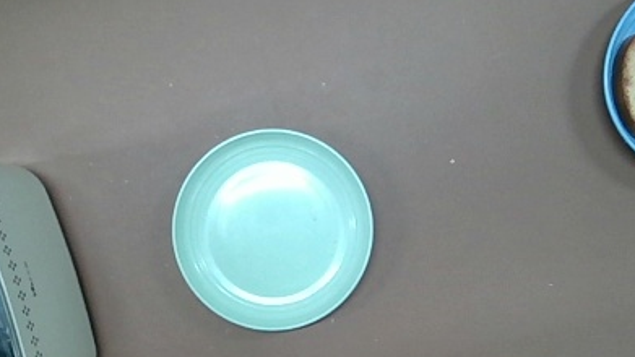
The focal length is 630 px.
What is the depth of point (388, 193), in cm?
62.8
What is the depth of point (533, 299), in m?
0.618
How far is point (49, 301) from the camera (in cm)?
57.4
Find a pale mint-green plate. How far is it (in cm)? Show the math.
Position in the image: (272, 213)
Opposite edges: (172, 230), (372, 230)
Apparent span = 372 - 172 = 200 px
Physical span ≈ 19.7 cm
Depth = focal length * physical span / apparent span = 630 * 19.7 / 200 = 62.1 cm
